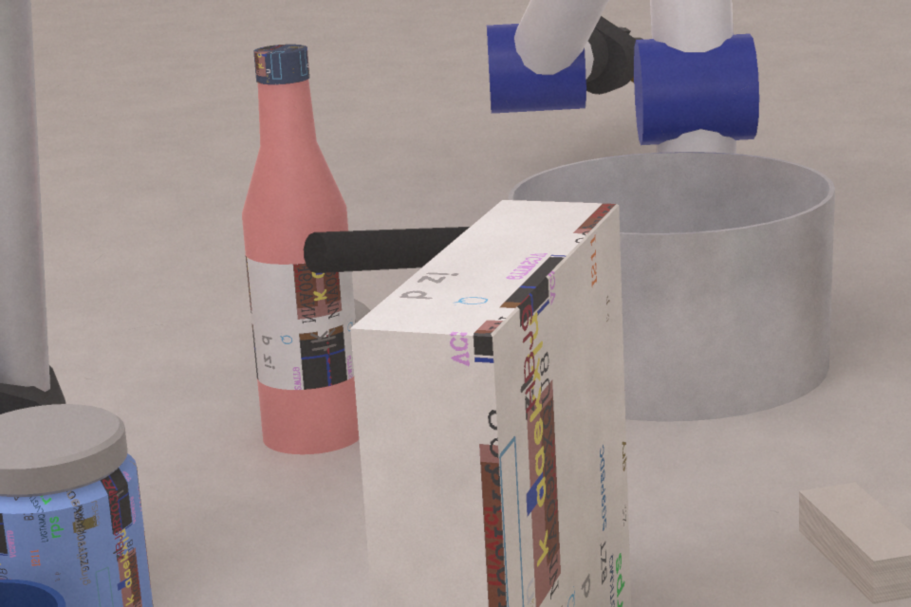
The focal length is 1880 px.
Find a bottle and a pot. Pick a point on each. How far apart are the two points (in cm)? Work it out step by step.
Bottle: at (281, 277), depth ≈ 105.7 cm
Pot: at (682, 289), depth ≈ 107.8 cm
Difference in the image plane ≈ 22.8 cm
Depth difference = 107.8 − 105.7 = 2.1 cm
Distance = √(difference in the image plane² + depth difference²) = √(22.8² + 2.1²) = 22.9 cm
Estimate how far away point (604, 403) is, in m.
0.813
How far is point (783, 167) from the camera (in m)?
1.215
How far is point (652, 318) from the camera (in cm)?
108.7
